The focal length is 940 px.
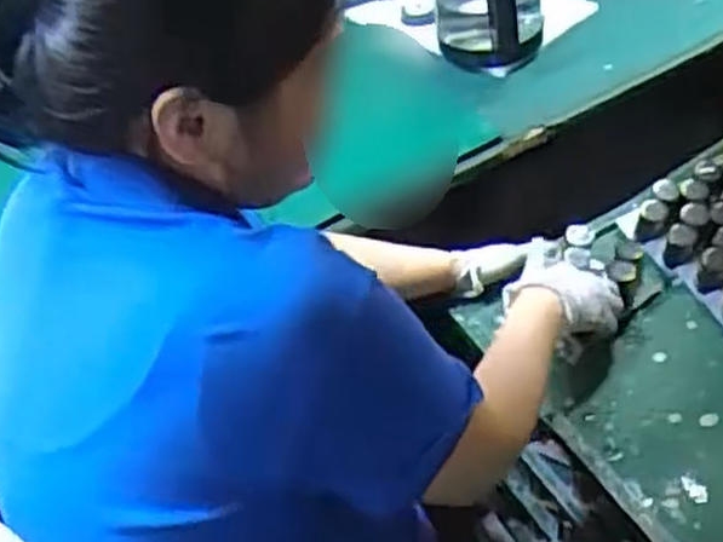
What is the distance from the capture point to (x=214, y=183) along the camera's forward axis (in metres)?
0.636

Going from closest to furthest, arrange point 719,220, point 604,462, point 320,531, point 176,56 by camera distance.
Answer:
1. point 176,56
2. point 320,531
3. point 604,462
4. point 719,220

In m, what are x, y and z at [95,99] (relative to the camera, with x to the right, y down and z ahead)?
(-0.160, -0.104, 0.607)

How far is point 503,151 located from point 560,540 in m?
0.478

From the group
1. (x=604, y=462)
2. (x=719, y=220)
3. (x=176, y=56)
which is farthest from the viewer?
(x=719, y=220)

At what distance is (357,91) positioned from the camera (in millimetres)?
1155

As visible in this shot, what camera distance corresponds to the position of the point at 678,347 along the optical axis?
1041mm

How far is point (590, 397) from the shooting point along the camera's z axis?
1.006 meters

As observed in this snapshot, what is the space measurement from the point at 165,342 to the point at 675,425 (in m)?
0.582

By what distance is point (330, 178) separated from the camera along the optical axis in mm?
1163

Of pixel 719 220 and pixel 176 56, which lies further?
pixel 719 220

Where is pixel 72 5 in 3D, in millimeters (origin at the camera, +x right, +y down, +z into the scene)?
(-166, -154, 581)

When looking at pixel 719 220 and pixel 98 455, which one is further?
pixel 719 220

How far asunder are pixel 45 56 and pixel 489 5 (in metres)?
0.794

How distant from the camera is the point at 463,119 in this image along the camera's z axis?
3.957 ft

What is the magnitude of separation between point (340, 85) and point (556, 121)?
0.926ft

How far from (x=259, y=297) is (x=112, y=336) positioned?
124mm

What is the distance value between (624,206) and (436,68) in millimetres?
299

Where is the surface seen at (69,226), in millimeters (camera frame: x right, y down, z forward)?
(-195, -29, 673)

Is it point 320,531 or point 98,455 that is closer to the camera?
point 98,455

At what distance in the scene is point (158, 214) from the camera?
25.09 inches

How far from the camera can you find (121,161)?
0.641 m

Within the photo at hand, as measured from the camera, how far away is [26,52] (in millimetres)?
645
